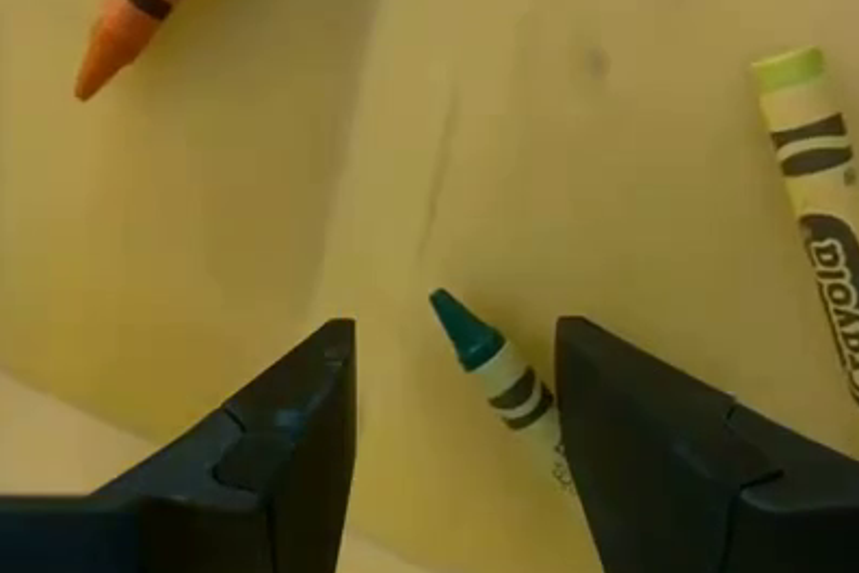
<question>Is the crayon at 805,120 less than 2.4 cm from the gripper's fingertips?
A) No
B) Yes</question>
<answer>A) No</answer>
